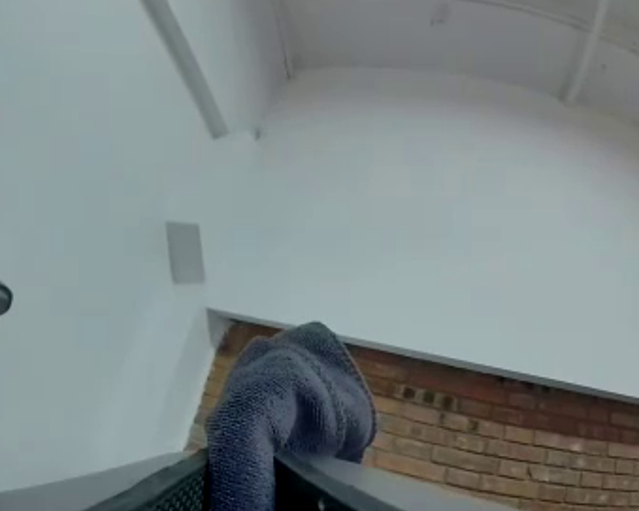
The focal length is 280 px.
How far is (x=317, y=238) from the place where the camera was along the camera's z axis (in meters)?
1.130

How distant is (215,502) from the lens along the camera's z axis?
0.228 feet

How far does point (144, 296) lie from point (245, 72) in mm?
1221

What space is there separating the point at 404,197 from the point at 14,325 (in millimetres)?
1356

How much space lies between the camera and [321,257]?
1.081m

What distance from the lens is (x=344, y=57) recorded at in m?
1.860

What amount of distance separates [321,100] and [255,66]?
1.403ft

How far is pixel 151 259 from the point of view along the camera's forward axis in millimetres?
899

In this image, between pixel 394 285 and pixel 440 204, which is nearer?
pixel 394 285

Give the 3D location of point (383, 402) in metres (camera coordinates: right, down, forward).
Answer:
(0.240, 0.487, 0.916)

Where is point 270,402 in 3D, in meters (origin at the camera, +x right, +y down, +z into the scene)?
(-0.016, 0.053, 0.094)

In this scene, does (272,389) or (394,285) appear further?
(394,285)

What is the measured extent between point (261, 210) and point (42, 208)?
0.860m

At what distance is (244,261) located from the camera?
1.111 metres

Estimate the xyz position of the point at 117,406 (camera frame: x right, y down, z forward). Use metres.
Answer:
(-0.650, 0.491, 0.693)

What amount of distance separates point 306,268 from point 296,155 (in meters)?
0.653

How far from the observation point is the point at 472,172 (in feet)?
4.097

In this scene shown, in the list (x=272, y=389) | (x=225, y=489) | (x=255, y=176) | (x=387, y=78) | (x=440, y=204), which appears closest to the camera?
(x=225, y=489)

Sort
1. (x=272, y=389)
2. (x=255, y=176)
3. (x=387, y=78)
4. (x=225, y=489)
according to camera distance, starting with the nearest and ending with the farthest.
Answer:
1. (x=225, y=489)
2. (x=272, y=389)
3. (x=255, y=176)
4. (x=387, y=78)

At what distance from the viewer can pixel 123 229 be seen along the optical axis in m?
0.764

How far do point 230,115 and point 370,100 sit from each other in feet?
2.672

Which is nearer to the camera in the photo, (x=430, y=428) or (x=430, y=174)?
(x=430, y=428)

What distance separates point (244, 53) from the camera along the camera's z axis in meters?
1.314
